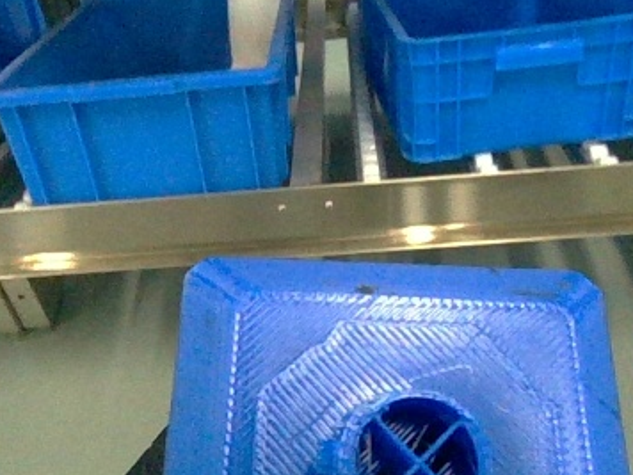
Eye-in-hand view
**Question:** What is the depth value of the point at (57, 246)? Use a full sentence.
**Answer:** Seen from the camera, the point at (57, 246) lies at a depth of 933 mm.

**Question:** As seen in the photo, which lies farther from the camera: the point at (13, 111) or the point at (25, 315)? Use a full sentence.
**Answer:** Depth comparison of the point at (13, 111) and the point at (25, 315): the farther is the point at (25, 315).

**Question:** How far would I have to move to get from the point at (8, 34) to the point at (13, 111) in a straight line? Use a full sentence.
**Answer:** The point at (8, 34) and the point at (13, 111) sit about 753 mm from each other.

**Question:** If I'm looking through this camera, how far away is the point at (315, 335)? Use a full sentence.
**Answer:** The point at (315, 335) has a depth from the camera of 67 mm.

